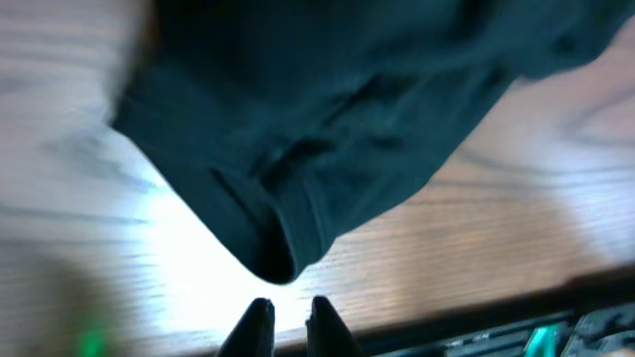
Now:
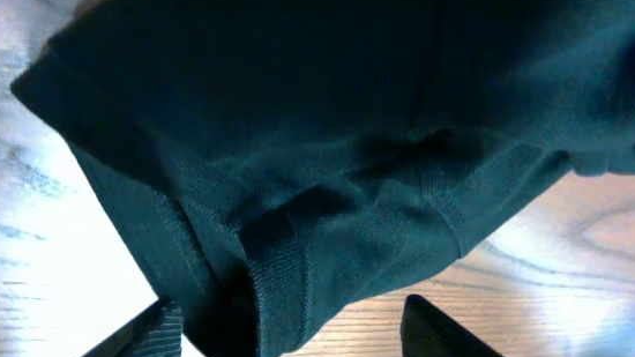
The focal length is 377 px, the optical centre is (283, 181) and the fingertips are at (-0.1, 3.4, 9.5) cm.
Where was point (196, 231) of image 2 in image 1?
[239, 195]
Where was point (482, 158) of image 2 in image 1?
[404, 91]
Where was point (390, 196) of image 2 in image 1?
[358, 133]
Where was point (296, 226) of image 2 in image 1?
[293, 168]
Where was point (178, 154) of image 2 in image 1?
[212, 138]
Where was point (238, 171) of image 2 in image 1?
[248, 141]
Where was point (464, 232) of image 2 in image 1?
[427, 149]
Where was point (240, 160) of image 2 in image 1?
[246, 131]
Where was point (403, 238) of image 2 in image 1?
[381, 163]
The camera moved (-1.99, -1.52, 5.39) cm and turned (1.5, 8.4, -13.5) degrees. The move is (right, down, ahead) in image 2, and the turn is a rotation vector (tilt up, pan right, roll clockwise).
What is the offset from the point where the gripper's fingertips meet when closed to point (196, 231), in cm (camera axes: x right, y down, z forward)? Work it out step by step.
Match in image 1: (239, 195)
Lens distortion: small
Without the rotation = (239, 195) rotated by (-1.5, -8.4, 13.5) degrees = (179, 188)
Shift in y = 188 - 231 = -43 px
Pixels from centre = 188 - 181 = 7 px
Depth = (focal length * move down - pixels from centre * move ahead) / shift = (377 * (-1.52) - 7 * 5.39) / (-43) = (-573.04 - 37.73) / (-43) = -610.77 / (-43) = 14.2 cm
Right of the camera = (x - centre x) * depth / focal length = (196 - 283) * 14.2 / 377 = -3.3 cm
Down from the camera = (y - centre y) * depth / focal length = (231 - 181) * 14.2 / 377 = 1.9 cm
Offset = (right, down, depth) - fingertips = (-3.3, 1.9, 14.2) - (-0.1, 3.4, 9.5) = (-3.2, -1.5, 4.7) cm
Between the fingers? no
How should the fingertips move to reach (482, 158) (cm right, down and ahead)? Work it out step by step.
Match in image 1: (404, 91)
Lens distortion: small
Without the rotation = (404, 91) rotated by (-1.5, -8.4, 13.5) degrees = (361, 128)
Shift in x = 361 - 482 = -121 px
Pixels from centre = 361 - 283 = 78 px
Depth = (focal length * move right - pixels from centre * move ahead) / shift = (377 * (-1.99) - 78 * 5.39) / (-121) = (-750.23 - 420.42) / (-121) = -1170.65 / (-121) = 9.7 cm
Right of the camera = (x - centre x) * depth / focal length = (482 - 283) * 9.7 / 377 = 5.1 cm
Down from the camera = (y - centre y) * depth / focal length = (158 - 181) * 9.7 / 377 = -0.6 cm
Offset = (right, down, depth) - fingertips = (5.1, -0.6, 9.7) - (-0.1, 3.4, 9.5) = (5.2, -4.0, 0.2) cm
Between the fingers? no
